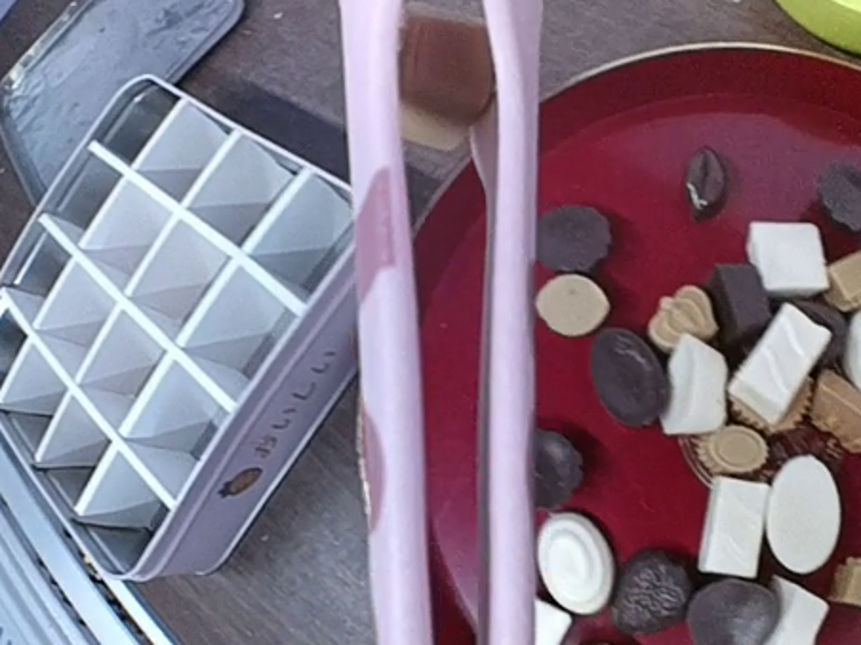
After flipping this image so top swaps with bottom, is the divided tray at (162, 343) on the left or right?
Left.
Is a rightward sweep from the image centre the one that risks meeting the divided tray at (162, 343)?
No.
